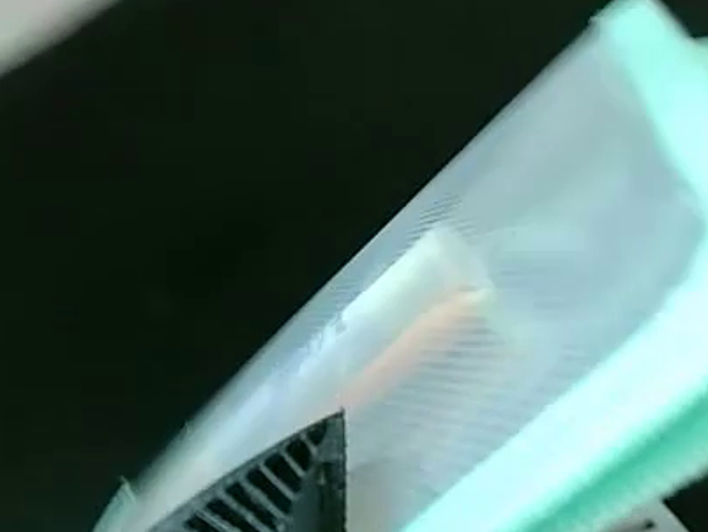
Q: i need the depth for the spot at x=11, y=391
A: approximately 297mm
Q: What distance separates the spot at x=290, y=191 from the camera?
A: approximately 311mm
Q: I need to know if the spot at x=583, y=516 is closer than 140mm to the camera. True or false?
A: true
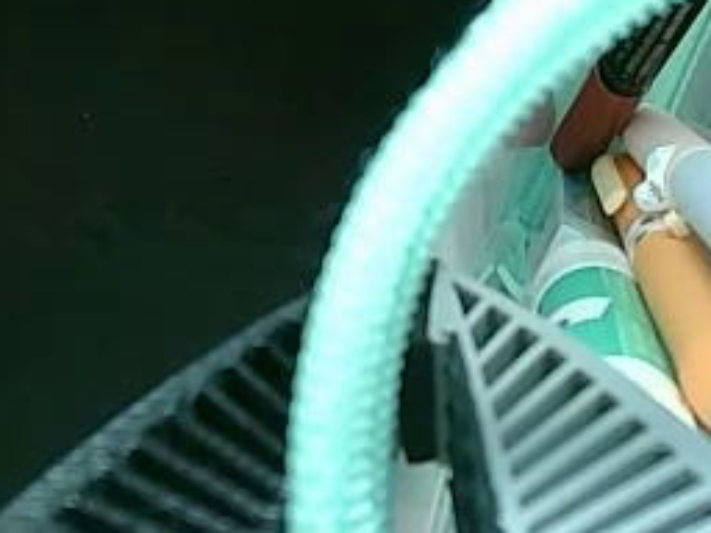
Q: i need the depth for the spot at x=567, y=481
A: approximately 102mm
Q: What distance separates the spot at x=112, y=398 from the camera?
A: approximately 239mm
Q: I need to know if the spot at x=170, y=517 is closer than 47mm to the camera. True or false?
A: false
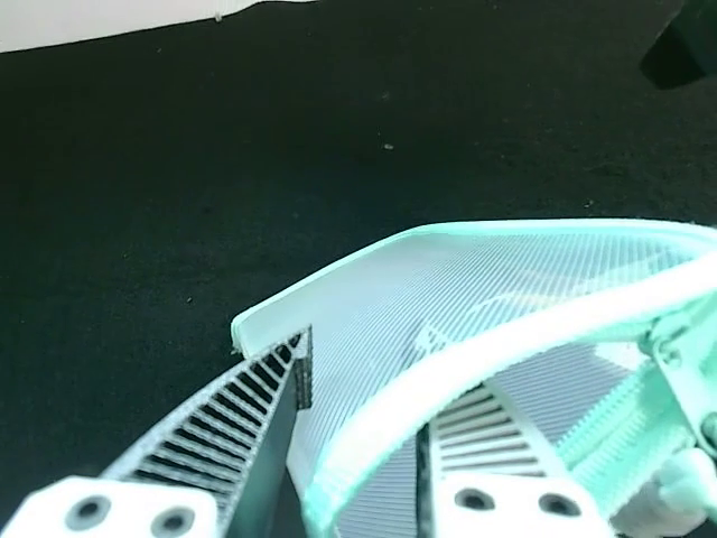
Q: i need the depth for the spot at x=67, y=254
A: approximately 310mm
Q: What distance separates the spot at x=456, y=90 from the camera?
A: approximately 349mm
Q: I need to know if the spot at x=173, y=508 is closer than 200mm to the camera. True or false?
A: true
